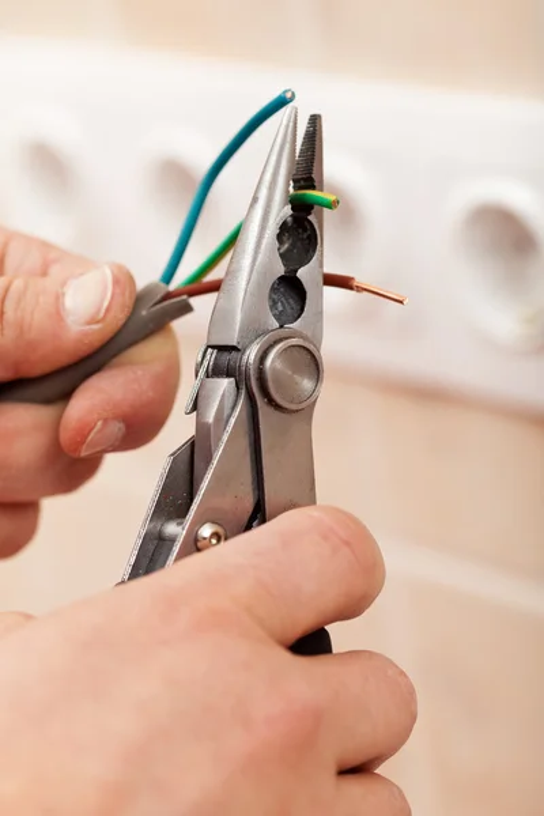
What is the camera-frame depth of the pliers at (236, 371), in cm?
41.1
